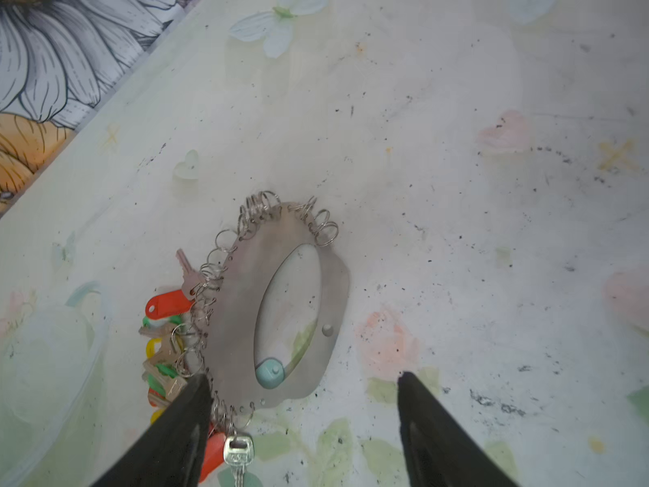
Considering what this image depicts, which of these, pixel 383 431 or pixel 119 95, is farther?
pixel 119 95

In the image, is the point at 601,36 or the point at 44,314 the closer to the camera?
the point at 601,36

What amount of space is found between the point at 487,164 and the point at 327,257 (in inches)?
5.58

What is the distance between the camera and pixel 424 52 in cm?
24.4

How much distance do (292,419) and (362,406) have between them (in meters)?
0.06

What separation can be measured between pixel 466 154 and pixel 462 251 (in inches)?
2.85

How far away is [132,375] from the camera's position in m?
0.27

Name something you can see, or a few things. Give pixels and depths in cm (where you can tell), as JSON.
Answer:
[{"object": "red tag", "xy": [215, 457], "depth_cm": 23.3}, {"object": "silver key", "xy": [238, 451], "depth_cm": 22.9}, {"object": "keyring", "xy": [237, 295]}]

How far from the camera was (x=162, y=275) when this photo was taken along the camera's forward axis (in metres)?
0.28

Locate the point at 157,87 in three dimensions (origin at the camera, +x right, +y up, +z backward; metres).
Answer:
(-0.209, 0.182, -0.319)

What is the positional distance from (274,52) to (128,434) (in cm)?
38.9

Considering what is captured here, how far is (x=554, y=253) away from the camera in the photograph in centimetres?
20.0

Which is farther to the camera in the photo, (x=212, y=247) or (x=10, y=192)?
(x=10, y=192)

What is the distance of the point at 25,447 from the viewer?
284 mm

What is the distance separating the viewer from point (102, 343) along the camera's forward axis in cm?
28.0

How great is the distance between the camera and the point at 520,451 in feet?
0.62

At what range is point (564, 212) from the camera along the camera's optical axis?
0.662ft

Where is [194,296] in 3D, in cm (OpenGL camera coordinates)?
(-12.9, -4.8, -26.1)
